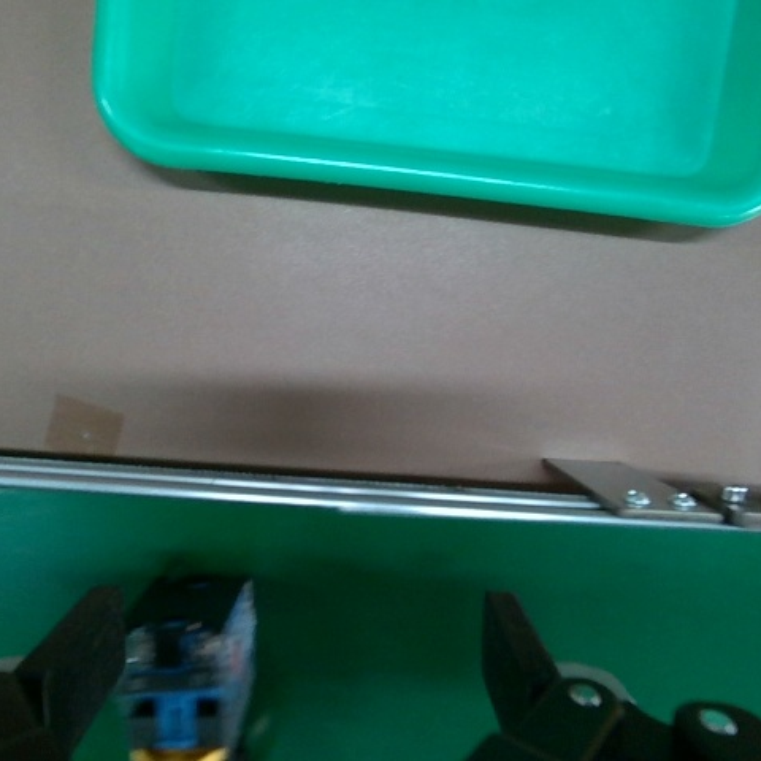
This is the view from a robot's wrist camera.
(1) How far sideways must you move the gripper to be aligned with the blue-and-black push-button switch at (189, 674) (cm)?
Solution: Left by 3.0 centimetres
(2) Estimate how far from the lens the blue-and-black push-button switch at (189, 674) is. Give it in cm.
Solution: Around 15.4 centimetres
